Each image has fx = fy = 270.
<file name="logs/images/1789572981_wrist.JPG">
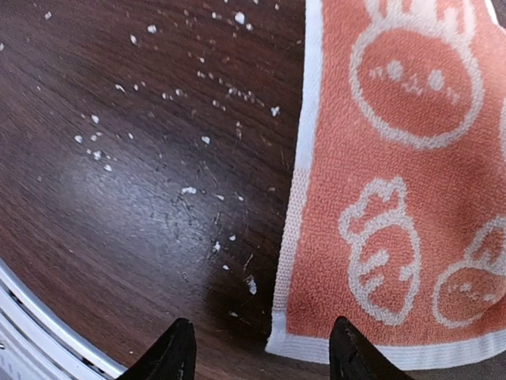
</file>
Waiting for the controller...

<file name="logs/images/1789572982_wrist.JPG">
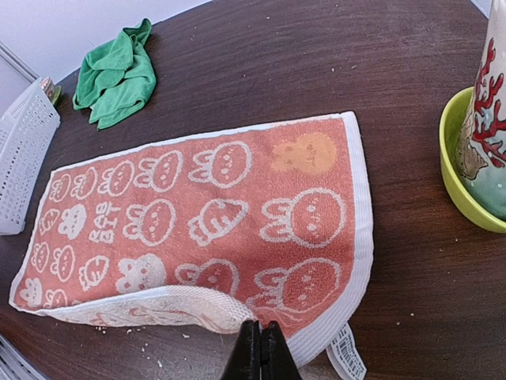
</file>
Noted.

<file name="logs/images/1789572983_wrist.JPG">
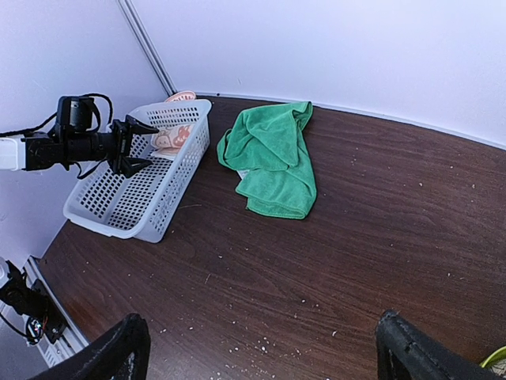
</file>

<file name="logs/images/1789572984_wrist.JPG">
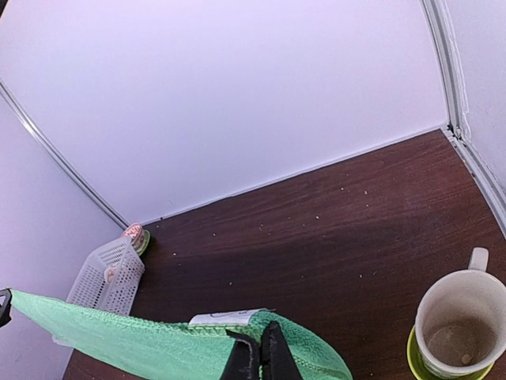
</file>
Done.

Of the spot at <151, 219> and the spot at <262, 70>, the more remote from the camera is the spot at <151, 219>.
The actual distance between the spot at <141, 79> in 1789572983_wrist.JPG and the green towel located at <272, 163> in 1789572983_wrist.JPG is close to 59.3 centimeters.
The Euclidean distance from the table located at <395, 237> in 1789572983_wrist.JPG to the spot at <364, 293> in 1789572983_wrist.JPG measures 10.3 centimeters.
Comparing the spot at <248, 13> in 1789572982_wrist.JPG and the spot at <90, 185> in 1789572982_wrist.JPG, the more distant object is the spot at <248, 13> in 1789572982_wrist.JPG.
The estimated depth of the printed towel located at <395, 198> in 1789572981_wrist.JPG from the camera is 9.7 centimeters.
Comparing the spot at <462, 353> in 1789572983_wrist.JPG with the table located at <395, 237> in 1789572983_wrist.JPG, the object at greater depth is the table located at <395, 237> in 1789572983_wrist.JPG.
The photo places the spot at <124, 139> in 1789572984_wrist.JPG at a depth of 74.0 centimeters.
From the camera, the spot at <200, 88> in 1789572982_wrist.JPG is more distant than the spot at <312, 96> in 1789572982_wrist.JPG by 6.8 centimeters.
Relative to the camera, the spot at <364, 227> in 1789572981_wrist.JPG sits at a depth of 10.0 centimeters.
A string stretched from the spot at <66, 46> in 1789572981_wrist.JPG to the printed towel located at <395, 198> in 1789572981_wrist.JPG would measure 17.5 centimeters.
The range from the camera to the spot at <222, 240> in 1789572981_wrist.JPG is 10.5 centimeters.
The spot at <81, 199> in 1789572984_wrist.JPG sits 89.5 centimeters from the camera.
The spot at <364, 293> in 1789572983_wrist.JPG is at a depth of 34.7 centimeters.
